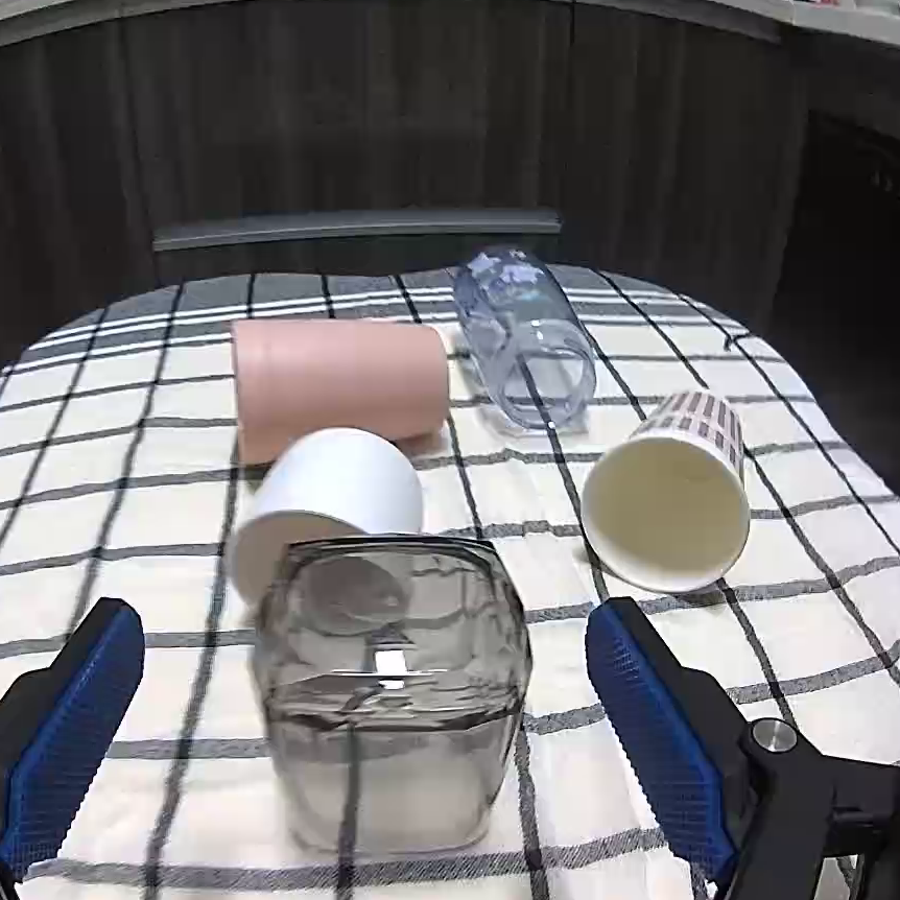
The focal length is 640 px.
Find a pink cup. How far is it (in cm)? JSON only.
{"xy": [305, 378], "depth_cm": 29.8}
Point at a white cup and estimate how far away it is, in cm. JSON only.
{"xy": [664, 505], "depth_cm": 24.3}
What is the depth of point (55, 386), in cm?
40.8
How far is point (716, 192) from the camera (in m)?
0.829
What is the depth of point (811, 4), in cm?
59.7
